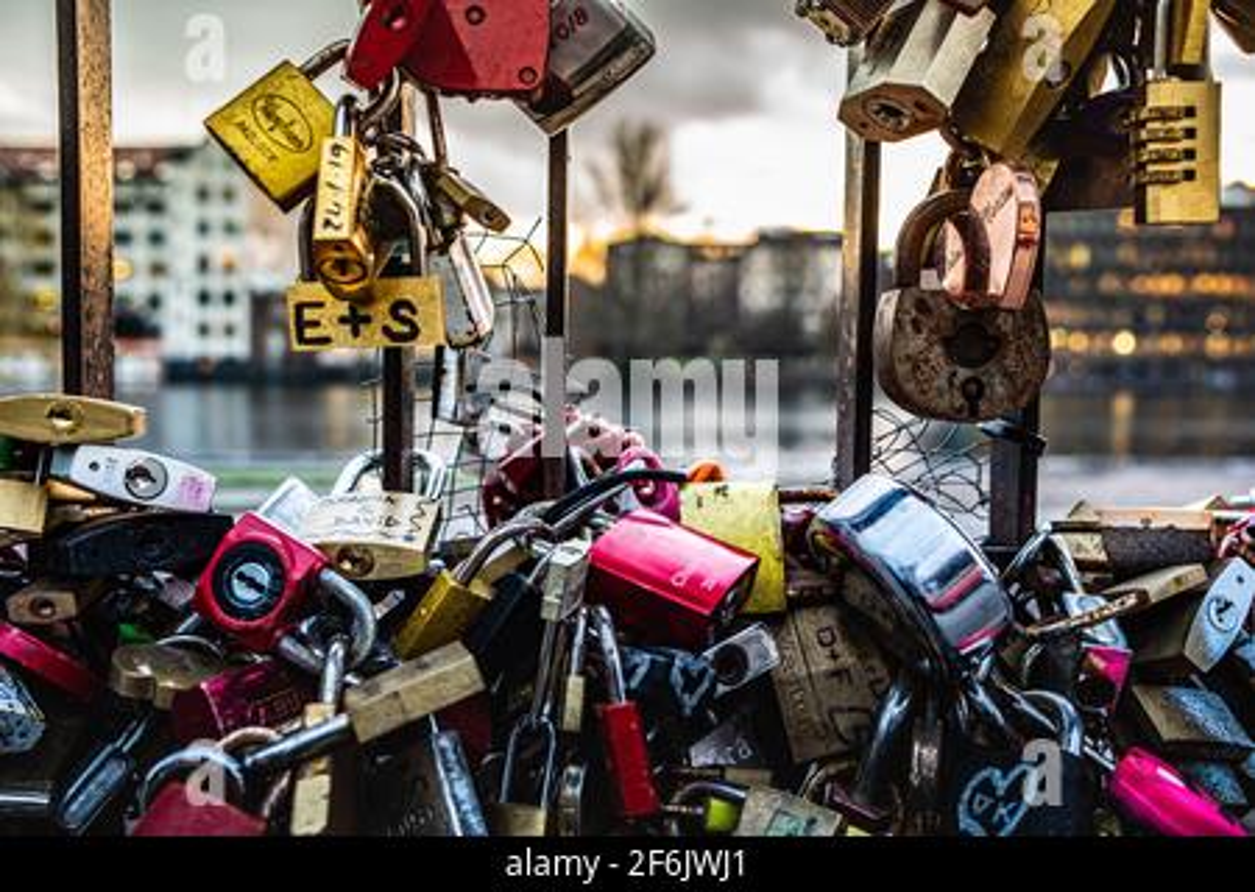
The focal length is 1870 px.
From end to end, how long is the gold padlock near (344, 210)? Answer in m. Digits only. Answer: 0.06
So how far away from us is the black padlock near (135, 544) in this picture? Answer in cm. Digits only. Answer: 64
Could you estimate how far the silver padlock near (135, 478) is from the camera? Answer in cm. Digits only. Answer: 65
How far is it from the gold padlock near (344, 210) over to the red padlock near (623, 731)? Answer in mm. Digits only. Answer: 185
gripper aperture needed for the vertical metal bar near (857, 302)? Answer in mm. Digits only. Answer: 13
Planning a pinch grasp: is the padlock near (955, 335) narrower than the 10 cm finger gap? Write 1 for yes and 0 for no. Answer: 1
